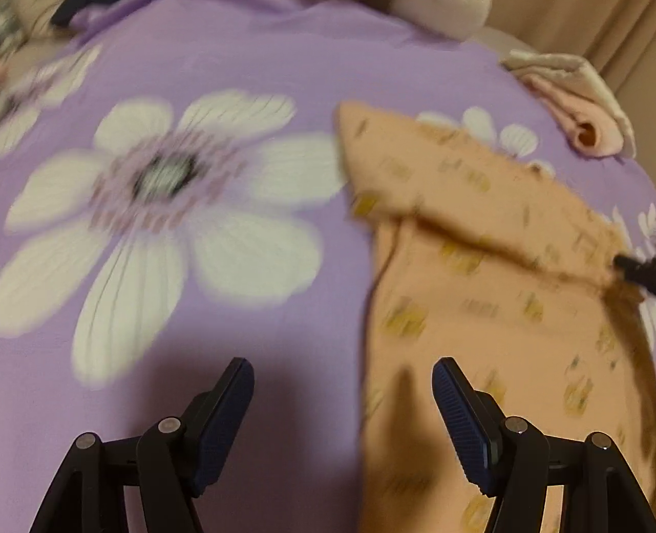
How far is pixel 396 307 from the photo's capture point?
0.530ft

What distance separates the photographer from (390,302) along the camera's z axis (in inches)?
6.40

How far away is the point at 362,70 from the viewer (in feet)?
1.075

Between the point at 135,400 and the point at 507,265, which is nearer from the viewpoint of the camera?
the point at 135,400

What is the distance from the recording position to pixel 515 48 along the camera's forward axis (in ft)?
2.210

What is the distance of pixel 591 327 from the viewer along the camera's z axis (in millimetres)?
211

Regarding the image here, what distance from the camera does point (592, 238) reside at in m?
0.293

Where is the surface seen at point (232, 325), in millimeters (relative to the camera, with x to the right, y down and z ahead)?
(-46, 28, 146)

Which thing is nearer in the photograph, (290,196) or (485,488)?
(485,488)

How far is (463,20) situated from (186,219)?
44.0cm

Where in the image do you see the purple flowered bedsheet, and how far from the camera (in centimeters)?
(246, 58), 28.7 centimeters

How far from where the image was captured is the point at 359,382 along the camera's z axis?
0.145m

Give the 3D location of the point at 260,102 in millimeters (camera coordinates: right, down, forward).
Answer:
(-63, -150, 256)

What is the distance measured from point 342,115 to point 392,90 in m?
0.114

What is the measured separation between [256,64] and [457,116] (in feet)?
0.816

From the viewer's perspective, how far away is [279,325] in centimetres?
15.2

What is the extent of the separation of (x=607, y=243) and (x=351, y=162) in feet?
1.186

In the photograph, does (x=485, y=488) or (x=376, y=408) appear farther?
(x=376, y=408)
